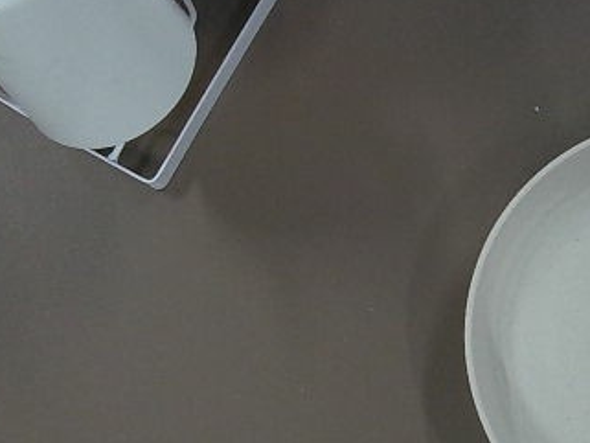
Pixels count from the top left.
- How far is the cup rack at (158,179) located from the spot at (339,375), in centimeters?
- About 13.0 cm apart.
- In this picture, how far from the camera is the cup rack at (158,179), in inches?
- About 16.8 in from the camera.
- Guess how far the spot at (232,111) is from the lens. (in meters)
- 0.431 m from the camera.
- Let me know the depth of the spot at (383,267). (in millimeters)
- Somewhere near 403 mm.
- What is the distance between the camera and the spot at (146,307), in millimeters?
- I'd estimate 420 mm.
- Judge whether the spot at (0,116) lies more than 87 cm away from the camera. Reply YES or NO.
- NO.
